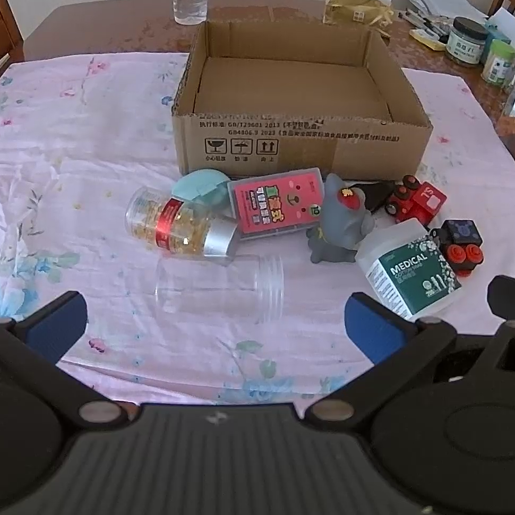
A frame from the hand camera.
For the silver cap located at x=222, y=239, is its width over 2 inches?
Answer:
No.
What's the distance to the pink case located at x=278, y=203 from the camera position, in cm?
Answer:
Approximately 34.9 centimeters.
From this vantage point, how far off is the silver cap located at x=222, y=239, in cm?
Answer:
Approximately 30.3 centimeters.
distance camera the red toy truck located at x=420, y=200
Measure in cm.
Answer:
Approximately 34.1 centimeters.
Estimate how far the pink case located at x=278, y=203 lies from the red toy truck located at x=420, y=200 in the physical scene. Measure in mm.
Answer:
Approximately 139 millimeters.
